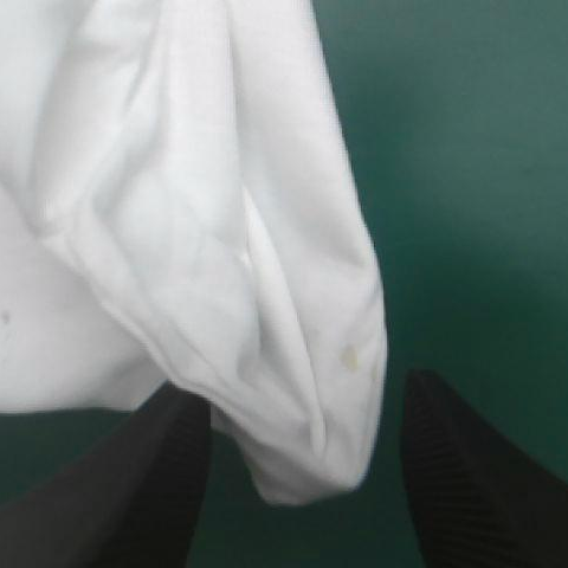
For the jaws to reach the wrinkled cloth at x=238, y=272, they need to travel 1.4 cm to the left, 2.6 cm up and 1.3 cm forward.
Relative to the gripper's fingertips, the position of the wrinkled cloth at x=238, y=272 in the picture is higher.
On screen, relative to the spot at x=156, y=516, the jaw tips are higher.
